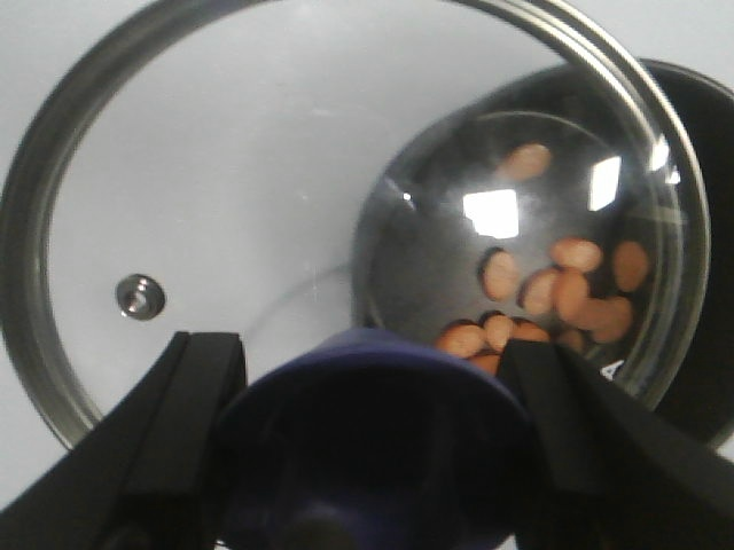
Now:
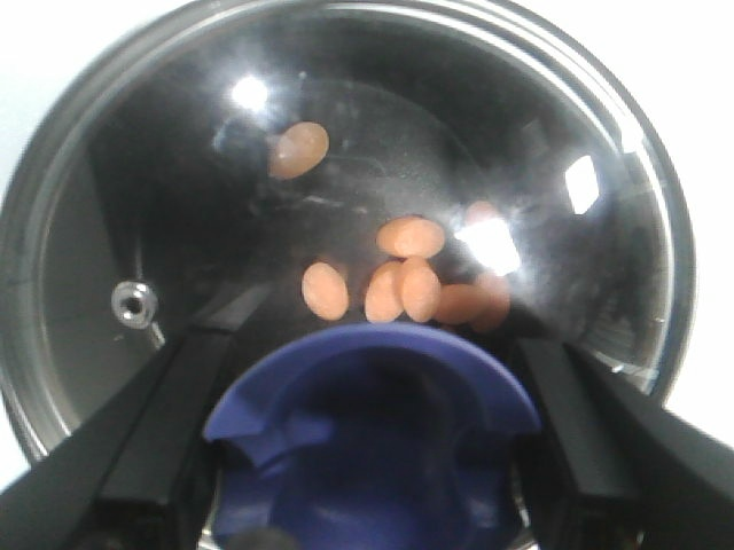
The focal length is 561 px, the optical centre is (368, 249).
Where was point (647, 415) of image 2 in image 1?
on the gripper
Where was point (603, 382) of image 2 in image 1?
on the gripper
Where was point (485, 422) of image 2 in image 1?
on the gripper
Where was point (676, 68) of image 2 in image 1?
out of view
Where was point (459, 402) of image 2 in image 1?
on the gripper
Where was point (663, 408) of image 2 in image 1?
on the gripper
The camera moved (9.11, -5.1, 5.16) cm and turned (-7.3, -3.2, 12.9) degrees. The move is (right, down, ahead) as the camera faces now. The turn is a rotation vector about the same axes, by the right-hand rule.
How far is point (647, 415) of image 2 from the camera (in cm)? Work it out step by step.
Same point in image 1: it moves with the camera, so can't triangulate
Estimated depth ≈ 8.1 cm
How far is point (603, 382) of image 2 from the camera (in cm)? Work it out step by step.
Same point in image 1: it moves with the camera, so can't triangulate
Estimated depth ≈ 9.0 cm
